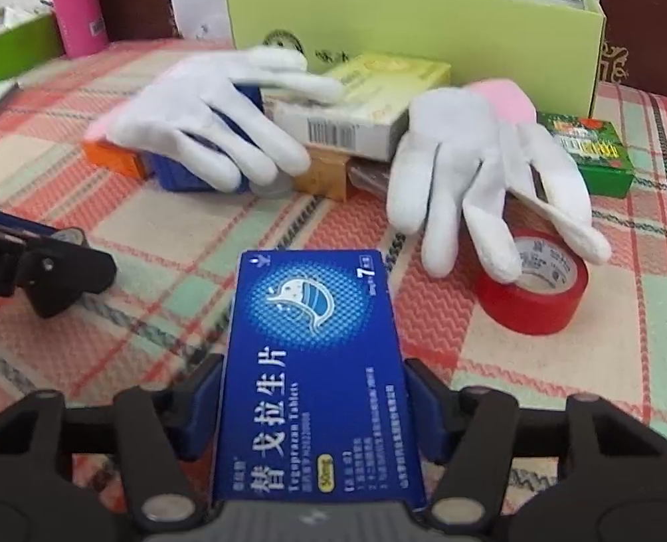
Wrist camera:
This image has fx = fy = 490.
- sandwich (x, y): Can't see any sandwich
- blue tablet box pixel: x=318, y=348
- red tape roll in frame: Yes
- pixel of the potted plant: Can't see any potted plant
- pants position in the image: Not found
